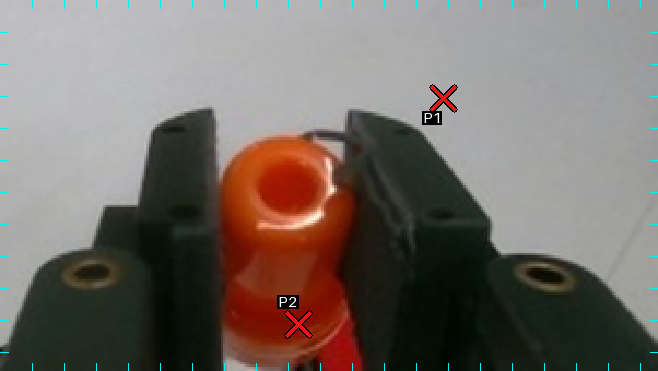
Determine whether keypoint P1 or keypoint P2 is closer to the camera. keypoint P2
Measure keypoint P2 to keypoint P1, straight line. approx. 0.176 metres
